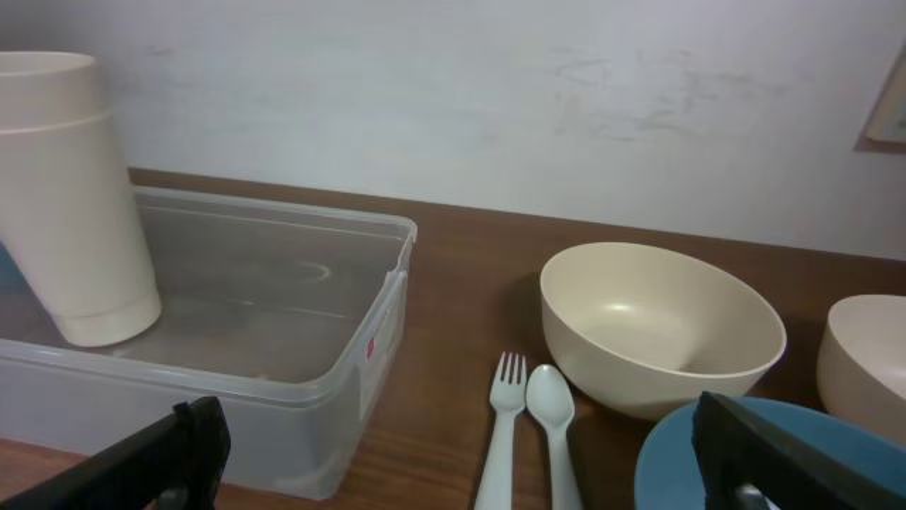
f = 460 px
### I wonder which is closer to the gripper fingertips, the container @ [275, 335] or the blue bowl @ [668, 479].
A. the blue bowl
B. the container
A. the blue bowl

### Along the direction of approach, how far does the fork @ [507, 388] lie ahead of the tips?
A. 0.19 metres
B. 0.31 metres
A. 0.19 metres

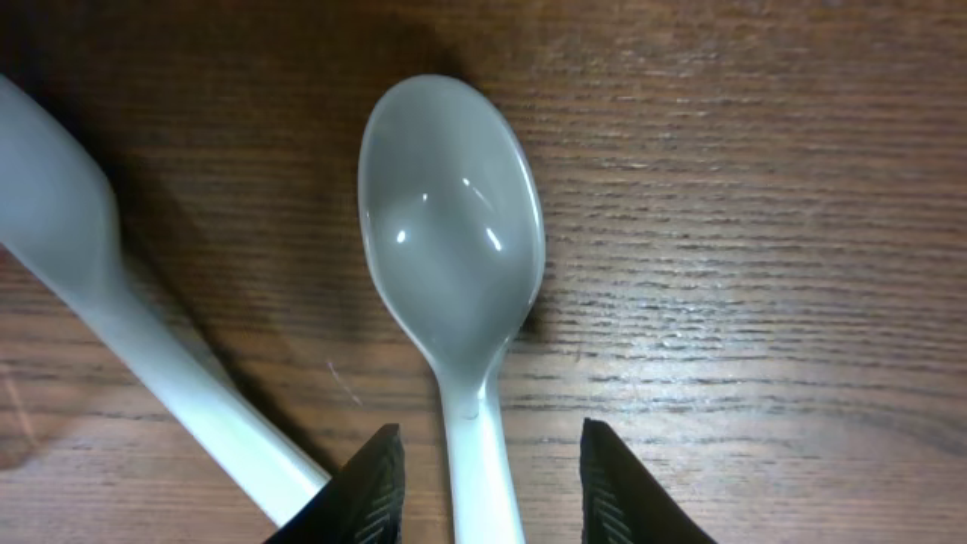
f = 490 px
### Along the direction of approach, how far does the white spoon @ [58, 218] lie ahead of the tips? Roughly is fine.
0.01 metres

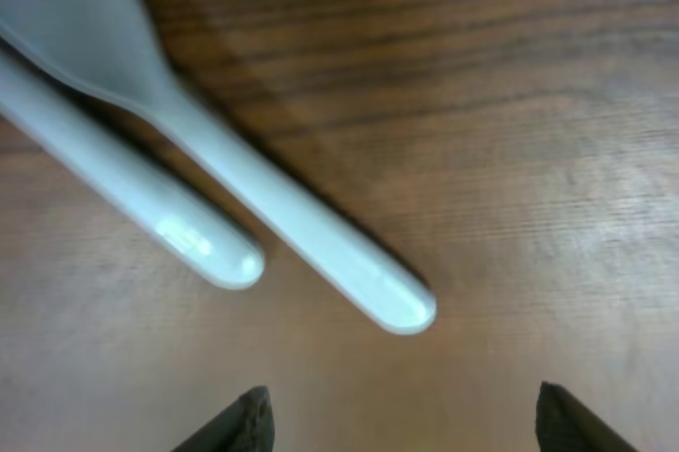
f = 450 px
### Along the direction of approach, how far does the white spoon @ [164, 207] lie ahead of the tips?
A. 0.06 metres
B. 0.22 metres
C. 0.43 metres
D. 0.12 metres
A. 0.06 metres

